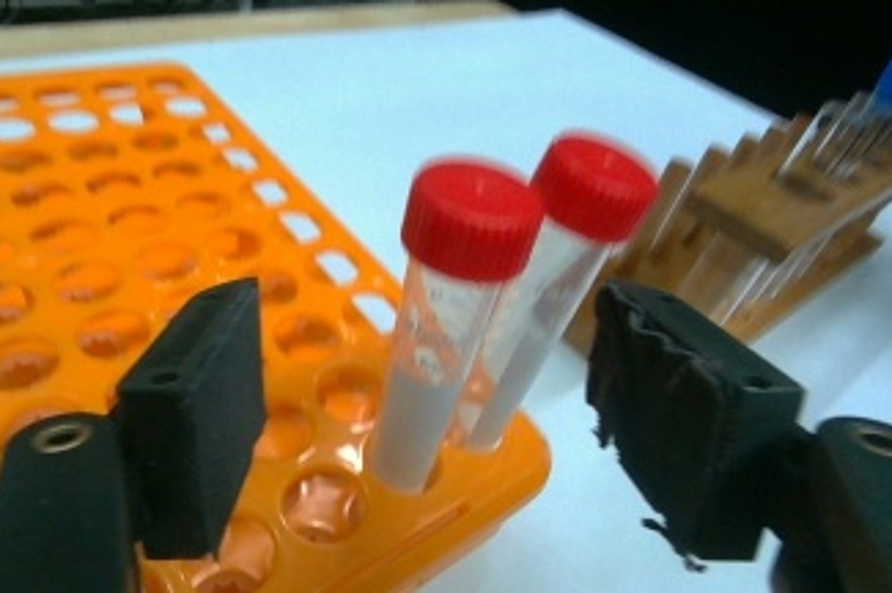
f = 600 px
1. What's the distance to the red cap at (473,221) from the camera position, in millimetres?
83 millimetres
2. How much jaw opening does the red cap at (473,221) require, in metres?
0.019 metres
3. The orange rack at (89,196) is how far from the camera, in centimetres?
19.2 centimetres
